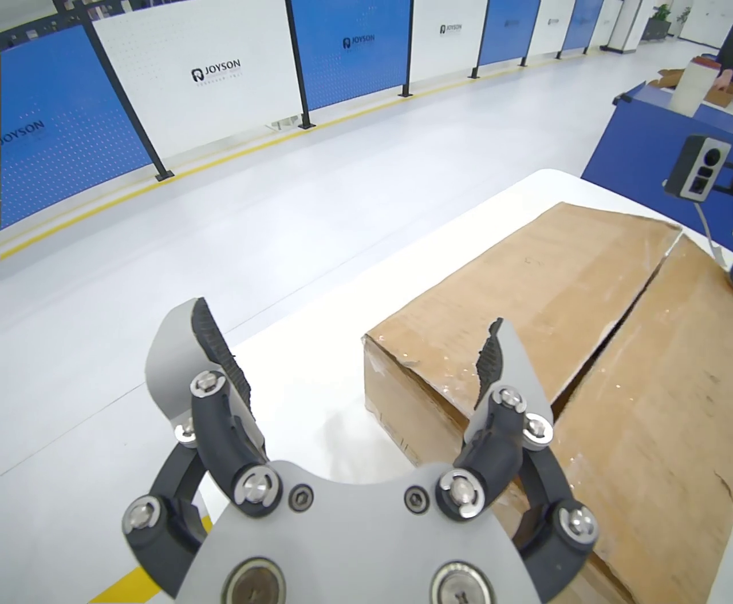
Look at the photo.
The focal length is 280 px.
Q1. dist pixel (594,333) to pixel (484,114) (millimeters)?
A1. roughly 3518mm

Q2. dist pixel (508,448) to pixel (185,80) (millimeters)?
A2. roughly 2969mm

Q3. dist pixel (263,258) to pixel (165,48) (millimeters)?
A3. roughly 1855mm

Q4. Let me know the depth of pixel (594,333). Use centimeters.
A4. Looks like 19.8cm.

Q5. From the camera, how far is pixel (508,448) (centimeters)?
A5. The camera is 6.8cm from pixel (508,448).

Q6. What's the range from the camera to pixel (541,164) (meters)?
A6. 2.047m.

